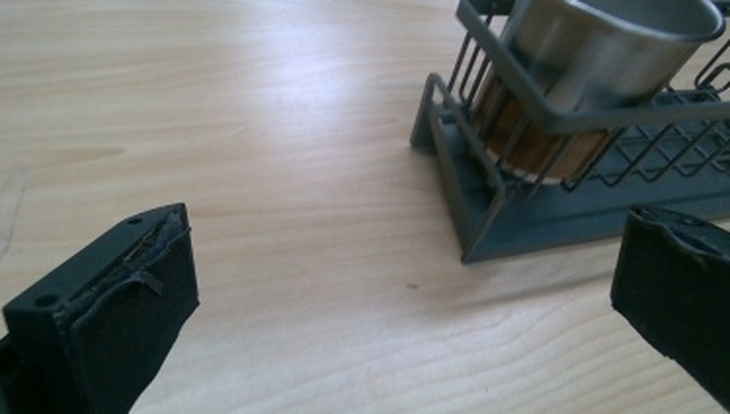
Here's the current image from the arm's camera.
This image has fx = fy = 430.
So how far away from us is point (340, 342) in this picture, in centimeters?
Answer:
I'd estimate 19.7 centimeters.
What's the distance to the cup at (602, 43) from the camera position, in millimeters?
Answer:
The camera is 154 millimeters from the cup at (602, 43).
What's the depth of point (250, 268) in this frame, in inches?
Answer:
About 8.4 inches.
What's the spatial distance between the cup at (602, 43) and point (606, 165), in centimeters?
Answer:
Looks like 12.9 centimeters.
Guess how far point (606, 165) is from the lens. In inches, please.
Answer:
I'd estimate 10.3 inches.
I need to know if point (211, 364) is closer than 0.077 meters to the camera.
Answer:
No.
